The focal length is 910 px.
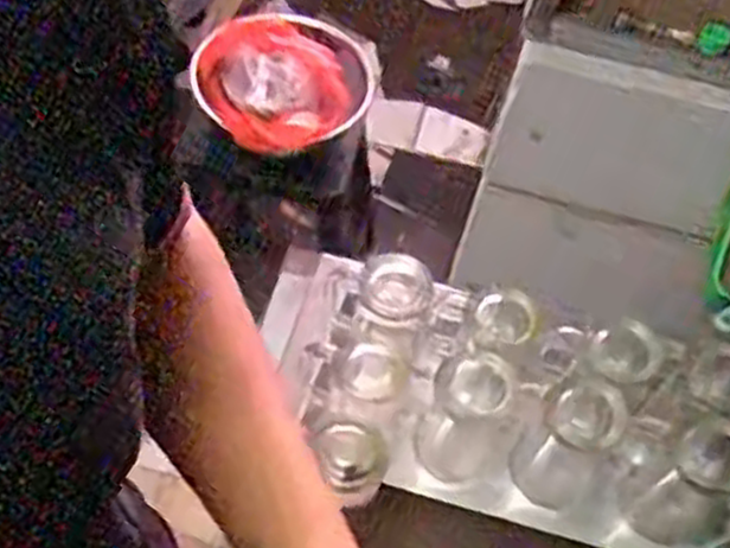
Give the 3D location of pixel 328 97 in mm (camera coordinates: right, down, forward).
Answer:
(-60, -293, 1513)

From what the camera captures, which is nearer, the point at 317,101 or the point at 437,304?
the point at 437,304

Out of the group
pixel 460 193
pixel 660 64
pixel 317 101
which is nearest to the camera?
pixel 660 64

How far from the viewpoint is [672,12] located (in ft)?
3.069

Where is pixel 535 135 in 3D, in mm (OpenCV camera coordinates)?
(209, -170, 1127)

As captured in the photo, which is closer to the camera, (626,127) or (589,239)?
(626,127)

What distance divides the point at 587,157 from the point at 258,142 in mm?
595

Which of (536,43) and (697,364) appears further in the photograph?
(536,43)

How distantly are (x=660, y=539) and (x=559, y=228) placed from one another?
1.447 ft

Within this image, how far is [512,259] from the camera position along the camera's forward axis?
122.8cm

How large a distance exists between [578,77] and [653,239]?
22.3cm

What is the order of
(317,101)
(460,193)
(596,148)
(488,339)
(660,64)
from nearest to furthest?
(488,339), (660,64), (596,148), (317,101), (460,193)

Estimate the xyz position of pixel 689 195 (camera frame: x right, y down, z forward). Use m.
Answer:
(0.365, -0.089, 1.038)

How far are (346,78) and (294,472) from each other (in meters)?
1.147

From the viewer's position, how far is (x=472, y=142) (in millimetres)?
2522

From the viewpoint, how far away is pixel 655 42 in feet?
3.176

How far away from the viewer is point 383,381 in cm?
85.1

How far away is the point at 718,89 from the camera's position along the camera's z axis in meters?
0.944

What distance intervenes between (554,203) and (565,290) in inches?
4.89

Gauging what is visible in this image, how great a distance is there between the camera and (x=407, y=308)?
0.880 metres

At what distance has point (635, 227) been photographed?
44.02 inches

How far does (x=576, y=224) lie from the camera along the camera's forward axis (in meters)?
1.170

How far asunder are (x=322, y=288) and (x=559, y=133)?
35.6 cm
